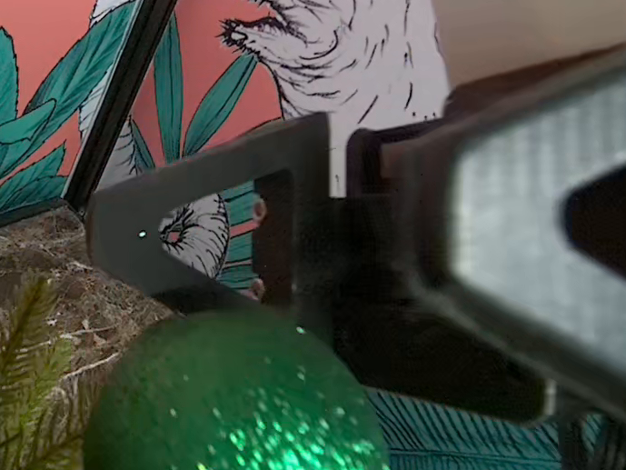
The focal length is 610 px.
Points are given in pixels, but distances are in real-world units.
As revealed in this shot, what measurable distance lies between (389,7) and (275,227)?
55.0 centimetres

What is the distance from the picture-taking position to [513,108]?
0.075 meters

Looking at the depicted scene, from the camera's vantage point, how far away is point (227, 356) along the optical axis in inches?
4.20

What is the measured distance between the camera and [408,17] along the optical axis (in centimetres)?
65.8

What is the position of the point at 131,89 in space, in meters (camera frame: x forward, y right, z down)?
(0.774, -0.232, -0.180)

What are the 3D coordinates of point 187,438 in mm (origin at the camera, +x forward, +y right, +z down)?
(99, -20, 31)

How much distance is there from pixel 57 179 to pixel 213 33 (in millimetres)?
280

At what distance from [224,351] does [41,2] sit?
1.929 feet

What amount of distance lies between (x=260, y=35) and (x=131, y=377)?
652 millimetres

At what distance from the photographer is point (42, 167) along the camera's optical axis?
2.430ft

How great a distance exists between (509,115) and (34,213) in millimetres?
783

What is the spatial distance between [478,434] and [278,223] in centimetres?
62.7

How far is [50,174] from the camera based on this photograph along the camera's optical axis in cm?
76.5

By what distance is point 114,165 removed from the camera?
0.831 metres

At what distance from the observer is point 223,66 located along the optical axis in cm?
73.9

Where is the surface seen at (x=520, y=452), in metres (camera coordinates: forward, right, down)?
(0.721, 0.184, 0.199)

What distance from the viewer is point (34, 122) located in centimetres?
67.2

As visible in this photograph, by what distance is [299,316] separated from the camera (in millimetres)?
152
